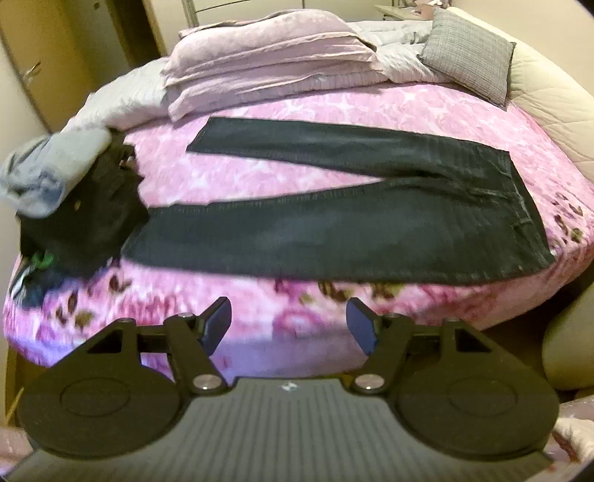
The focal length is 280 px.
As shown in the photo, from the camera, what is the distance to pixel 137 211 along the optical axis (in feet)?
1.628

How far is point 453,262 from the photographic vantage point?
43.0cm

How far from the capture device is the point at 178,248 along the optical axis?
0.493m

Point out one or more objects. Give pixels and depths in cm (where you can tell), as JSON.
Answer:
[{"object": "dark denim pants", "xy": [334, 222], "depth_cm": 49.1}, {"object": "pink floral bedspread", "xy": [371, 111]}]

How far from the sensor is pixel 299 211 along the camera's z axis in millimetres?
511

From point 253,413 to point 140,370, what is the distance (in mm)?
34

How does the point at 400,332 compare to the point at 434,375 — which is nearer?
the point at 434,375

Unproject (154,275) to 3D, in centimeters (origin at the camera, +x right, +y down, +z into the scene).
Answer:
(-26.4, 5.0, 46.8)

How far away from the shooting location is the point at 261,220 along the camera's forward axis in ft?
1.679

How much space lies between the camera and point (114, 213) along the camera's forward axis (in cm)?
45.4

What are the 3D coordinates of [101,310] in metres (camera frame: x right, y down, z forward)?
(-0.371, 0.117, 0.424)

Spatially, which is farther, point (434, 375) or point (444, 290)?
point (444, 290)

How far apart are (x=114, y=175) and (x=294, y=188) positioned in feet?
1.191

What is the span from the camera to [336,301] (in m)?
0.431

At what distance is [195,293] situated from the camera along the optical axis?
1.460ft

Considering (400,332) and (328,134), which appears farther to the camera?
(328,134)

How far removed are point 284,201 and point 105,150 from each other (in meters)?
0.384

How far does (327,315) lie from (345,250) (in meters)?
0.114
